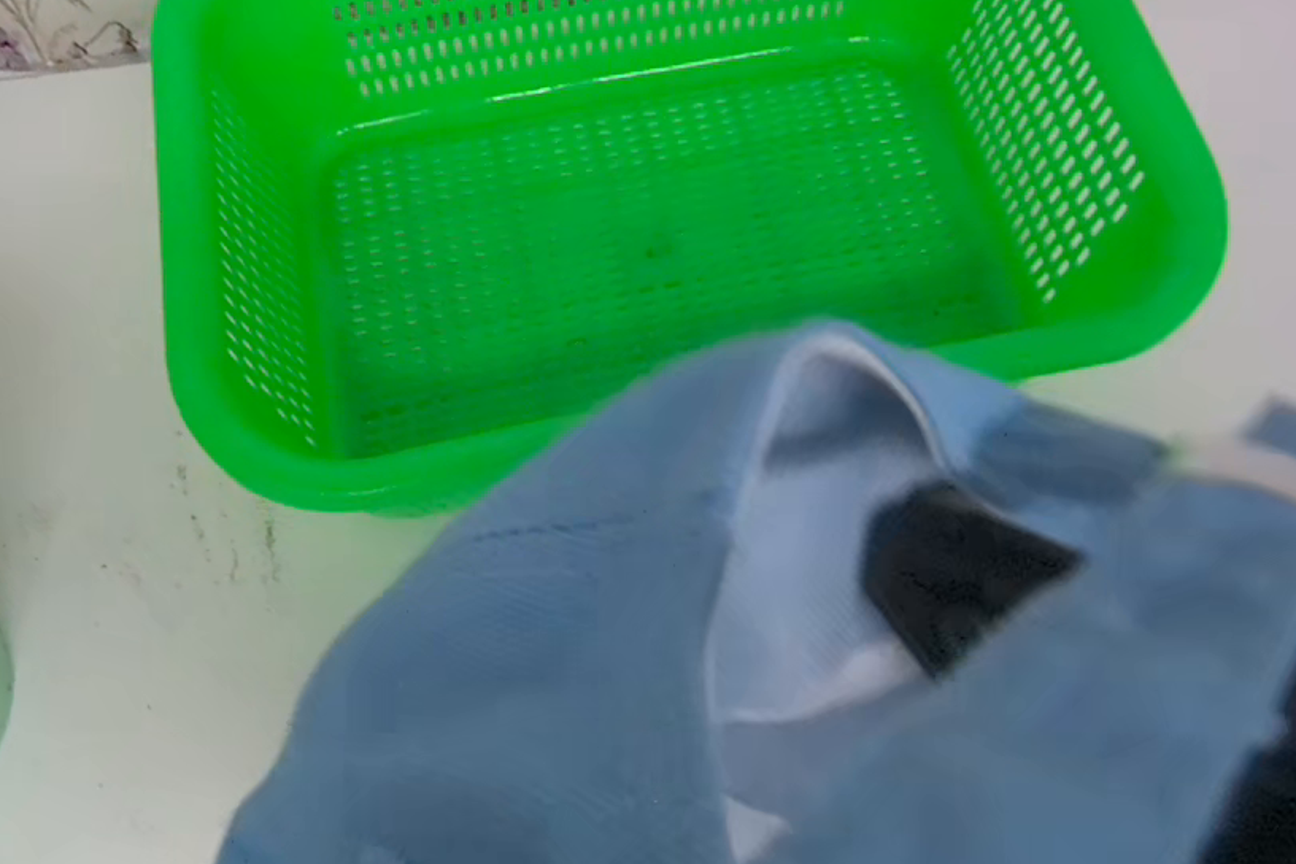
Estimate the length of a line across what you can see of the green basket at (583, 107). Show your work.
True size ≈ 37.3 cm
Opposite edges: (162, 240), (1152, 42)
Apparent size = √((1152 - 162)² + (240 - 42)²) = 1010 px
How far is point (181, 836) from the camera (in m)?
0.403
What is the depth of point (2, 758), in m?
0.415
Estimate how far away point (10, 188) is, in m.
0.514
